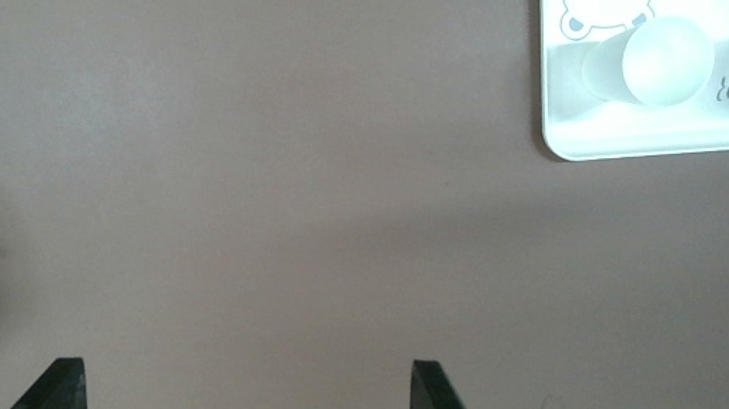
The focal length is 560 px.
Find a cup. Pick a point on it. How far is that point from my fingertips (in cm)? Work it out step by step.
Where the fingertips would meet: at (248, 390), depth ≈ 16.4 cm
Cup: at (656, 64), depth ≈ 46.3 cm
Ahead = object depth - fingertip depth = 46.3 - 16.4 = 29.9 cm
Right of the fingertips ≈ 32.6 cm
Down from the fingertips ≈ -16.1 cm
Straight-line distance = √(ahead² + right² + down²) = √(29.9² + 32.6² + (-16.1)²) = 47.1 cm
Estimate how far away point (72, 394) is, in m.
0.14
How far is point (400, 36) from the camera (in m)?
0.53
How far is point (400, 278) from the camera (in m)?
0.56
